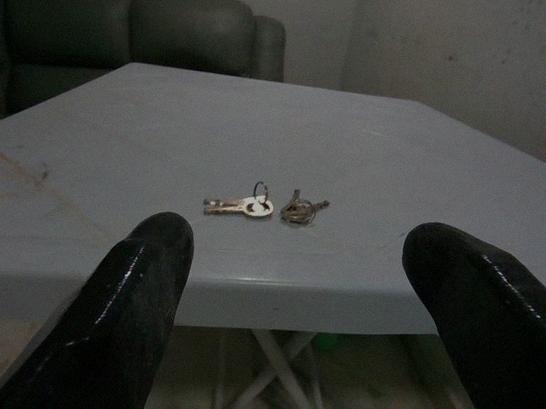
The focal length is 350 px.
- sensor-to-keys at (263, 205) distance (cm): 29.4
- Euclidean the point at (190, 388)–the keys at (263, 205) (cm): 75.2
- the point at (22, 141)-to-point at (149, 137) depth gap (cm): 6.0
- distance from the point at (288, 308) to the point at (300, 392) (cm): 45.8
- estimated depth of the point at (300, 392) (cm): 59.3
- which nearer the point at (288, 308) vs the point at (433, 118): point at (288, 308)
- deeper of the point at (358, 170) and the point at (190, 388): point at (190, 388)
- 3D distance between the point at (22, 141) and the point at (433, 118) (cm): 76.6
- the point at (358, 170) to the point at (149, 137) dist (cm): 25.8
